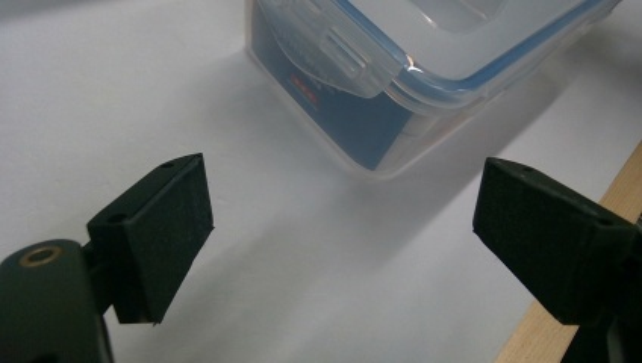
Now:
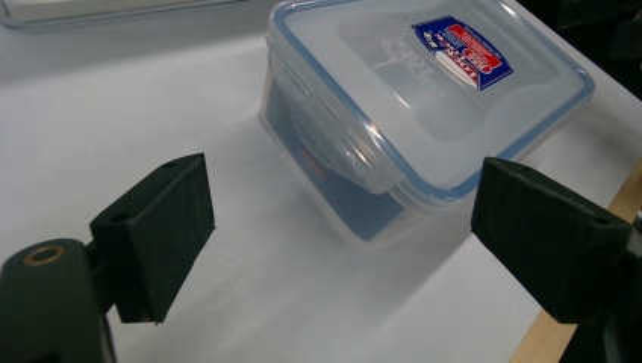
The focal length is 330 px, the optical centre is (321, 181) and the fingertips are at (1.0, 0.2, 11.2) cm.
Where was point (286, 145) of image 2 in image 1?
[276, 76]
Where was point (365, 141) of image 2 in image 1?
[354, 34]
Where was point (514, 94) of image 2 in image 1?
out of view
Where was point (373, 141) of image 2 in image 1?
[362, 32]
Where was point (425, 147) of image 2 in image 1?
[427, 37]
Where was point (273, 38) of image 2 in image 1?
out of view
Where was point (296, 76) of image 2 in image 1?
out of view
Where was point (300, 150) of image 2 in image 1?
[290, 76]
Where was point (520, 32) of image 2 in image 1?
out of view
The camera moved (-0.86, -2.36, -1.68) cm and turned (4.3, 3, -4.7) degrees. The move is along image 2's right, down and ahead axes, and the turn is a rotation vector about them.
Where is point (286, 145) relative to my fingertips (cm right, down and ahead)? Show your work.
Match in image 1: (276, 76)
Lens distortion: small
Corrected for the turn = (276, 76) rotated by (-4.3, -3, 4.7) degrees = (267, 98)
Disparity in y = 98 - 145 = -47 px
Pixels from centre = 98 - 181 = -83 px
Depth = (focal length * move down - pixels from centre * move ahead) / disparity = (330 * (-2.36) - (-83) * (-1.68)) / (-47) = (-778.8 - 139.44) / (-47) = -918.24 / (-47) = 19.5 cm
Right of the camera = (x - centre x) * depth / focal length = (286 - 321) * 19.5 / 330 = -2.1 cm
Down from the camera = (y - centre y) * depth / focal length = (145 - 181) * 19.5 / 330 = -2.1 cm
Offset = (right, down, depth) - fingertips = (-2.1, -2.1, 19.5) - (1.0, 0.2, 11.2) = (-3.1, -2.3, 8.3) cm
Is that point where the fingertips would close? no
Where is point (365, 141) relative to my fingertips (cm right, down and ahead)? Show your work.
Match in image 1: (354, 34)
Lens distortion: small
Corrected for the turn = (354, 34) rotated by (-4.3, -3, 4.7) degrees = (346, 66)
Disparity in y = 66 - 141 = -75 px
Pixels from centre = 66 - 181 = -115 px
Depth = (focal length * move down - pixels from centre * move ahead) / disparity = (330 * (-2.36) - (-115) * (-1.68)) / (-75) = (-778.8 - 193.2) / (-75) = -972 / (-75) = 13.0 cm
Right of the camera = (x - centre x) * depth / focal length = (365 - 321) * 13.0 / 330 = 1.7 cm
Down from the camera = (y - centre y) * depth / focal length = (141 - 181) * 13.0 / 330 = -1.6 cm
Offset = (right, down, depth) - fingertips = (1.7, -1.6, 13.0) - (1.0, 0.2, 11.2) = (0.7, -1.8, 1.8) cm
Is that point where the fingertips would close? no
